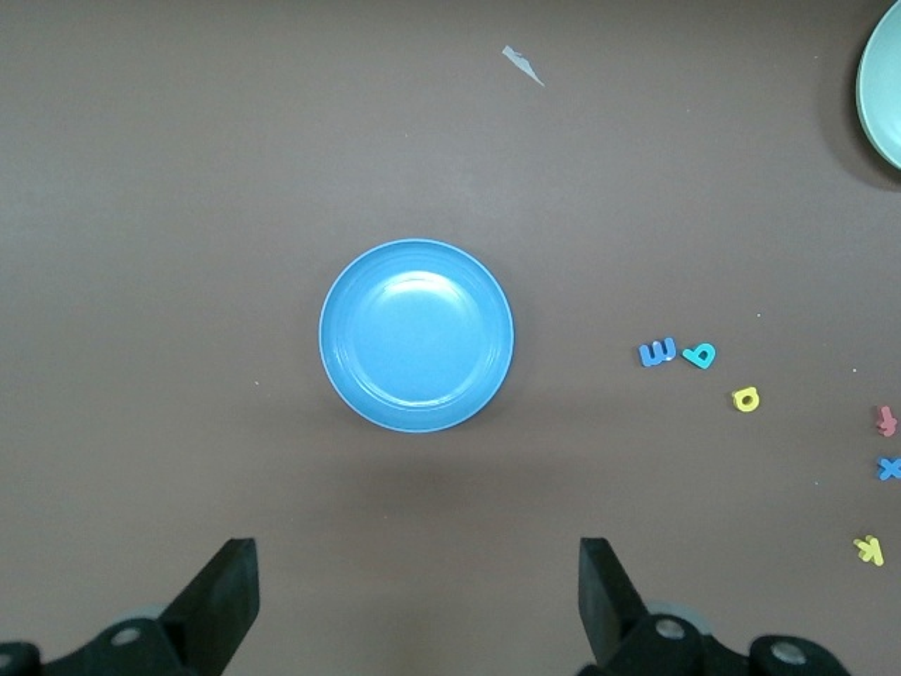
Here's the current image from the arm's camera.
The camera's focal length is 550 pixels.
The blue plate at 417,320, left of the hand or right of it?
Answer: left
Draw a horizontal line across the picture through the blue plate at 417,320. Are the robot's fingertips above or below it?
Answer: below
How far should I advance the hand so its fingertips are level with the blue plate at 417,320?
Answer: 40.9 cm
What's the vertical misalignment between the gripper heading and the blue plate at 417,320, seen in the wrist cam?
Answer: up 5.1 cm
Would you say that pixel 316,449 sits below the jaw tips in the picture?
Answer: no
